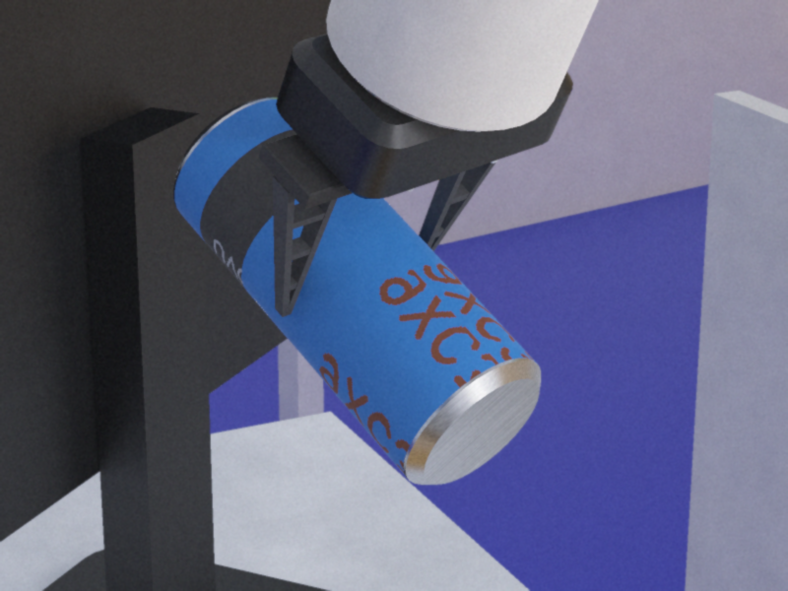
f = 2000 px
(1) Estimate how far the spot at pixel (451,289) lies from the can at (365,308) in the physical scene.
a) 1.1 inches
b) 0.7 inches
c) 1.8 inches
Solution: a
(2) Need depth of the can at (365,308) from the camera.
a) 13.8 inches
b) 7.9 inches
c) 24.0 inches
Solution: c
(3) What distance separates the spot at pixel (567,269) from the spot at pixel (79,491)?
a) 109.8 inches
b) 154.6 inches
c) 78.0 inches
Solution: a
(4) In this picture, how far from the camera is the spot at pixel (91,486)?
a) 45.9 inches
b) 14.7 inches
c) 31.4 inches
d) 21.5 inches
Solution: a
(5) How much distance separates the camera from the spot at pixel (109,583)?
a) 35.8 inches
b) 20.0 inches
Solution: a
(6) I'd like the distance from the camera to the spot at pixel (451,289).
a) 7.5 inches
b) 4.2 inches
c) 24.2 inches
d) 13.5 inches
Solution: c
